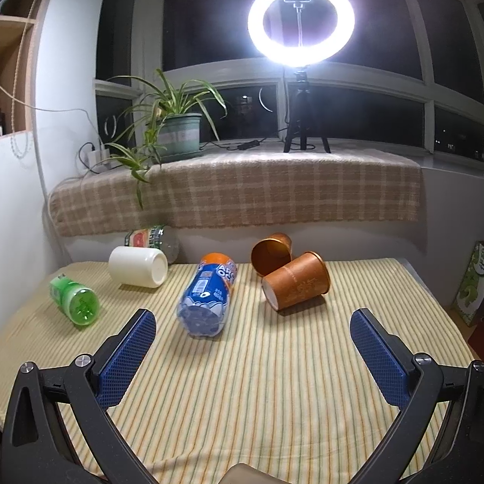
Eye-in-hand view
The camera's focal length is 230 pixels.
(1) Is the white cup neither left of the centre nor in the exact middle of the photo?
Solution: No
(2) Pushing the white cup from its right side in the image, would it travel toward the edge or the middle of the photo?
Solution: The edge
